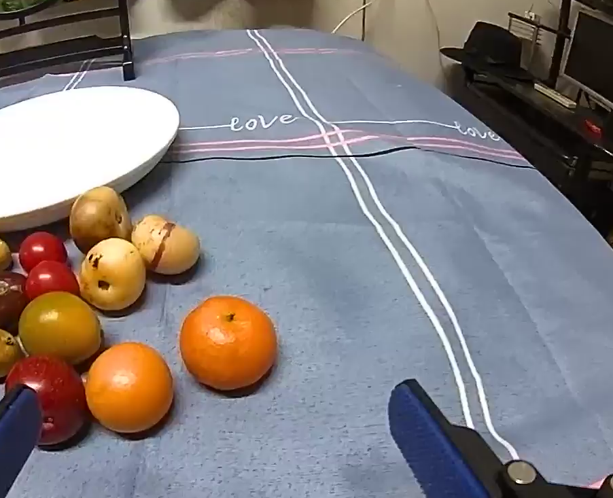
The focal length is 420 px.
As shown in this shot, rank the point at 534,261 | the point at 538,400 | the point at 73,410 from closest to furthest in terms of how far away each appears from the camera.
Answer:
the point at 73,410 < the point at 538,400 < the point at 534,261

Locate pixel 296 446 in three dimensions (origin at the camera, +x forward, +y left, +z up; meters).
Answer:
(0.162, 0.001, -0.082)

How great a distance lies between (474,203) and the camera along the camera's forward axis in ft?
1.101

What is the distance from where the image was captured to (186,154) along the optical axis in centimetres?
35.4

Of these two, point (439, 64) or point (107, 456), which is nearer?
point (107, 456)

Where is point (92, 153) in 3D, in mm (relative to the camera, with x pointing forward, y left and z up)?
(337, 191, 90)

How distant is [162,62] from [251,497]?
627 mm

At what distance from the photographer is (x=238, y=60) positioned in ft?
1.899

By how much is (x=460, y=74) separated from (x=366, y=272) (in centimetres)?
136.9

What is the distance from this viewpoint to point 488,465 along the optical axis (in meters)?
0.073

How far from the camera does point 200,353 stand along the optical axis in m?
0.169

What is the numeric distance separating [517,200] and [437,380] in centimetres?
22.8

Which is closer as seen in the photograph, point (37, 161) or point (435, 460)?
point (435, 460)

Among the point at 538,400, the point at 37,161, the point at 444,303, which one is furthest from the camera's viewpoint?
the point at 37,161

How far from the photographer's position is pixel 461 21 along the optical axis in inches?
50.55

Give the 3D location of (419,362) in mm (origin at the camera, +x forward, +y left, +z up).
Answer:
(205, -60, -57)

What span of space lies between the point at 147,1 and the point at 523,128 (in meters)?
1.136

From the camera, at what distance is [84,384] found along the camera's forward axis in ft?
0.490

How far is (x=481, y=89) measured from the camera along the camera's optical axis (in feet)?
4.007

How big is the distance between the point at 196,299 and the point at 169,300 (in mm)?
15

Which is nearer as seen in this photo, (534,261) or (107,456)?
(107,456)

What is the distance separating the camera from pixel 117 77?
0.556 meters

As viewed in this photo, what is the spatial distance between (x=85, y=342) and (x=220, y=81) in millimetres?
424
